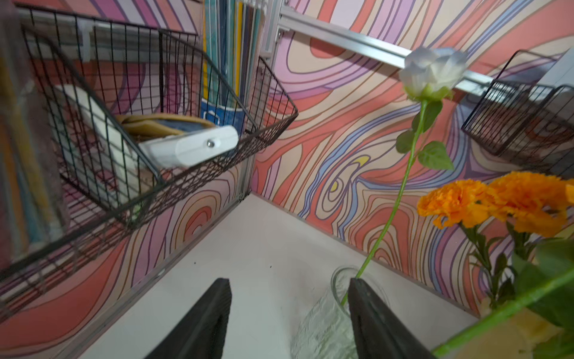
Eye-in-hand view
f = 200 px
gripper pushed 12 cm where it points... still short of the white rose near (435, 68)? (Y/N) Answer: Y
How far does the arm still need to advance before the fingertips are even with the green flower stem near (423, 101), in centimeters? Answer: 22.9 cm
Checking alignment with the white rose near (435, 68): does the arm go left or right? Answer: right
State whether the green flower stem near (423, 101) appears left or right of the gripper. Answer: right
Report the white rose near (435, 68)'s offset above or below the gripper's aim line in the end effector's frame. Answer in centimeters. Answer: up: 8.8 cm
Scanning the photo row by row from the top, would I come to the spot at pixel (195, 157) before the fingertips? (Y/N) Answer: Y
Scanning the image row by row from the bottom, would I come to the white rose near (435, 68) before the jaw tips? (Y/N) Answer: N
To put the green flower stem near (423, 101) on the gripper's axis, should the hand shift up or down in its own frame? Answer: up
